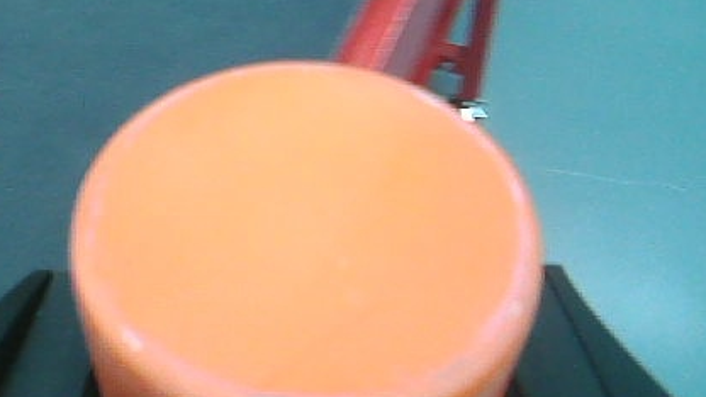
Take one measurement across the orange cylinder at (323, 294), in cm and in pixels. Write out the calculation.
Physical size ~ 4.7 cm
Opposite edges: (75, 294), (538, 294)
Size in pixels = 538 - 75 = 463 px
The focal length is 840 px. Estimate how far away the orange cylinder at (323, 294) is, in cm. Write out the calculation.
Depth = focal length * physical size / size in pixels = 840 * 4.7 / 463 = 8.5 cm
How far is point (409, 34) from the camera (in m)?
0.655
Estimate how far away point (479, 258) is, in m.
0.088
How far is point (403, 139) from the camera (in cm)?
10.4
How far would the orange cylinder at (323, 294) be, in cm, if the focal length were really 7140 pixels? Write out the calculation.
Depth = focal length * physical size / size in pixels = 7140 * 4.7 / 463 = 72.5 cm
